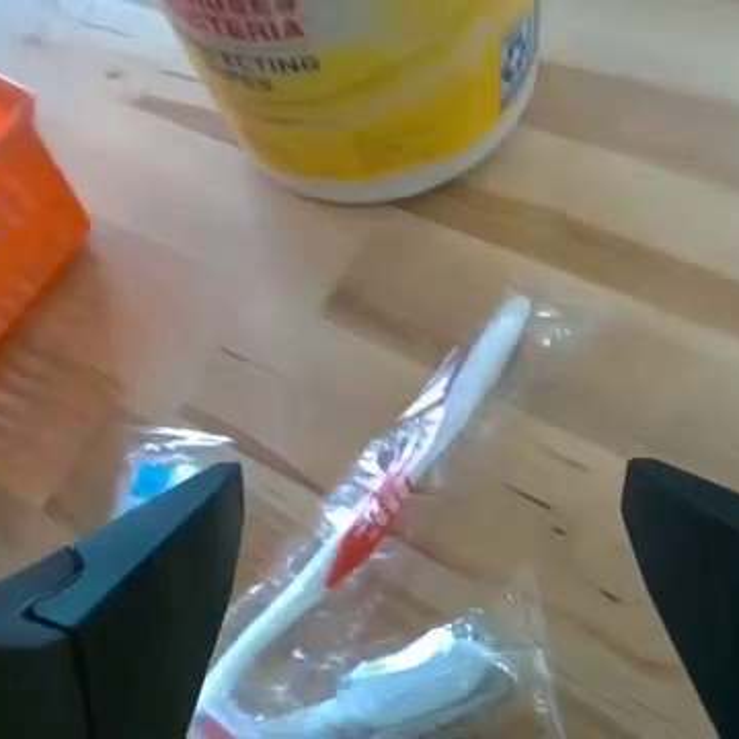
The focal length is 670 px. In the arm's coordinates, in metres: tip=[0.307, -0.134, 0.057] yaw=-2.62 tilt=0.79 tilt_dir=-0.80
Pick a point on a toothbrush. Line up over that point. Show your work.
Toothbrush: pixel (349, 547)
Spot straight below the gripper: (485, 538)
Gap right in the image ≈ -0.035 m
Gap up in the image ≈ -0.002 m
Image right, in the arm's axes = (cos(yaw), sin(yaw)) = (cos(-2.62), sin(-2.62)) = (-0.867, -0.498)
Image up, in the arm's axes = (-sin(yaw), cos(yaw)) = (0.498, -0.867)
Move = gap right × image right + gap up × image up = -0.035 × (-0.867, -0.498) + (-0.002) × (0.498, -0.867) = (0.029, 0.019) m
Target = tip + move = (0.307, -0.134) + (0.029, 0.019) = (0.336, -0.115) m
Distance to move = √(0.029² + 0.019²) = 0.035 m
Lined up before moving (within 0.02 m)? 0.035 ≥ 0.02, so no
